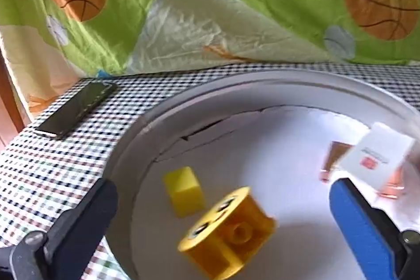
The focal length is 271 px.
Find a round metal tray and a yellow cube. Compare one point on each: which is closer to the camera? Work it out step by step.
Round metal tray: pixel (142, 139), depth: about 24.6 cm
Yellow cube: pixel (184, 196), depth: about 20.3 cm
Comparison: 20.3 < 24.6
Answer: yellow cube
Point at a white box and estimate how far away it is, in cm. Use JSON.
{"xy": [379, 157], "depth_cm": 18.1}
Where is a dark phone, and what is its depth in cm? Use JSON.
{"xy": [74, 108], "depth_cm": 40.0}
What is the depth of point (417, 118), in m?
0.19
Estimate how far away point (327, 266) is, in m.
0.16
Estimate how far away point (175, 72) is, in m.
0.48
